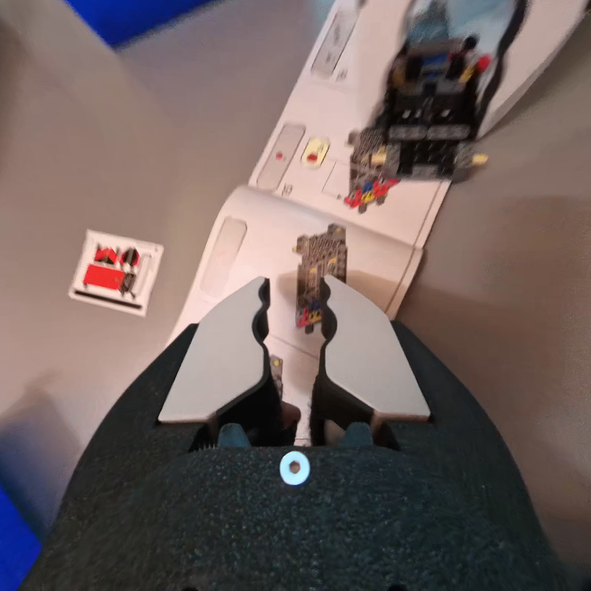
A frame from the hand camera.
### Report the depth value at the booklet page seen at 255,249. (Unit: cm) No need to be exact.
It's roughly 16cm from the lens.

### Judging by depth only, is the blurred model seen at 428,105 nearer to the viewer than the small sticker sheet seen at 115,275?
yep

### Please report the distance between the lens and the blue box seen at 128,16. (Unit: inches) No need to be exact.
It's roughly 8in from the lens.

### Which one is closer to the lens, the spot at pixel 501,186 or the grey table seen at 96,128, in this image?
The spot at pixel 501,186, it seems.

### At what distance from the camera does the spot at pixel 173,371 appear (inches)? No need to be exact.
3in, roughly.

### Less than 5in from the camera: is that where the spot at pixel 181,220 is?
nope

